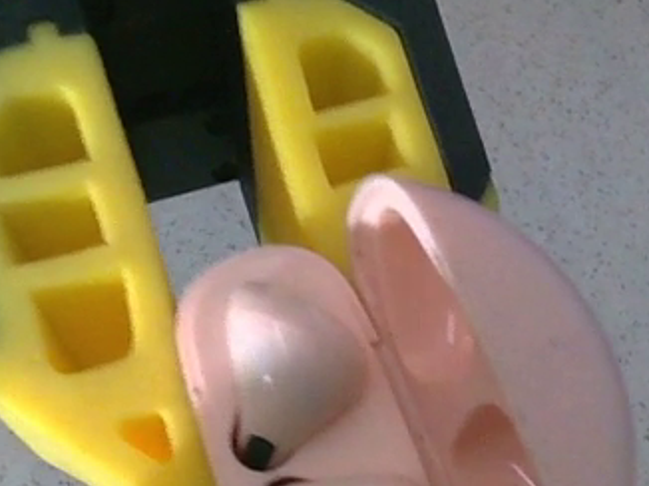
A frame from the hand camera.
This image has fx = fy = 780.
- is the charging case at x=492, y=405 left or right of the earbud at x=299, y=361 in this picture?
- Right
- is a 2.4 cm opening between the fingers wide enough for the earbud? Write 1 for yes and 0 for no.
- 1
